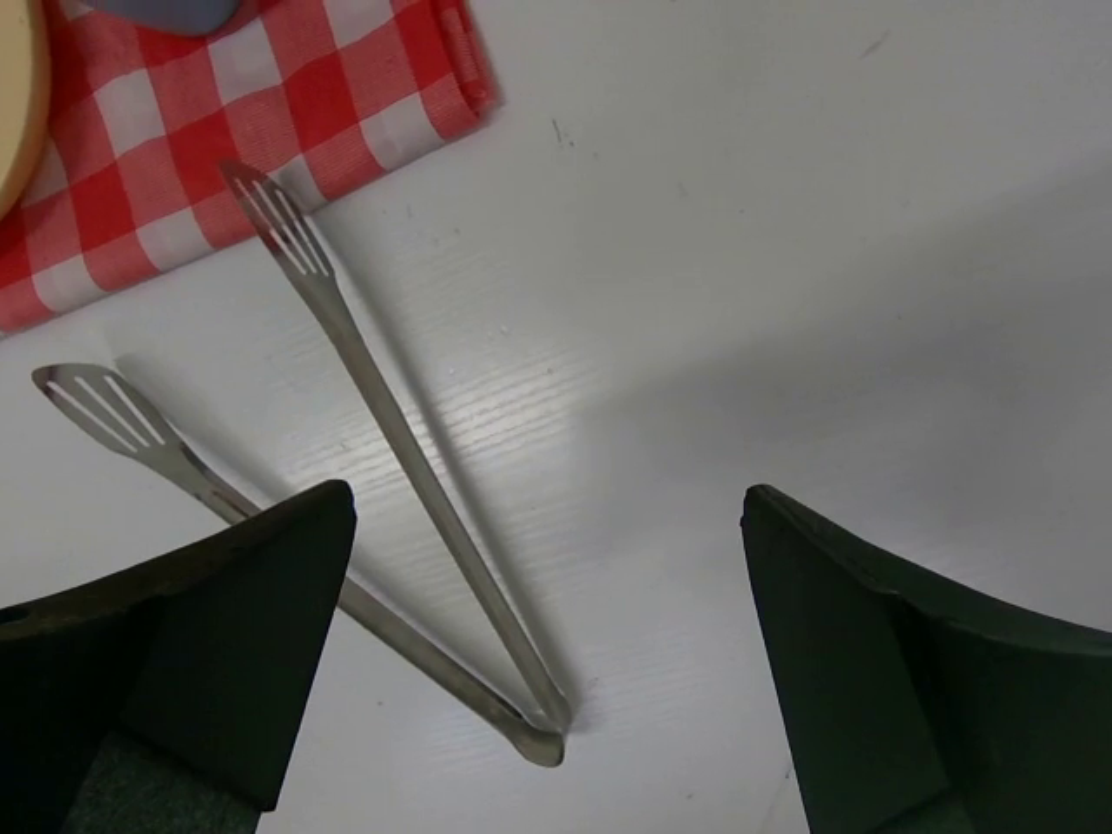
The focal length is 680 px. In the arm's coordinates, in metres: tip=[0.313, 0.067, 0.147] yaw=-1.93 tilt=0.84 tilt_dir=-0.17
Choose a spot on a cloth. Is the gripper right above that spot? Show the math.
Cloth: at (325, 94)
Where the gripper would land: (625, 443)
Gap right in the picture: about -0.121 m
Gap up in the picture: about 0.141 m
Picture right, in the arm's axes = (cos(yaw), sin(yaw)) = (cos(-1.93), sin(-1.93)) = (-0.352, -0.936)
Picture up, in the arm's axes = (-sin(yaw), cos(yaw)) = (0.936, -0.352)
Move = gap right * picture right + gap up * picture up = -0.121 * (-0.352, -0.936) + 0.141 * (0.936, -0.352) = (0.175, 0.064) m
Target = tip + move = (0.313, 0.067) + (0.175, 0.064) = (0.488, 0.131) m
Distance to move = sqrt(0.175^2 + 0.064^2) = 0.186 m
Lined up (within 0.02 m)? 0.186 >= 0.02, so no
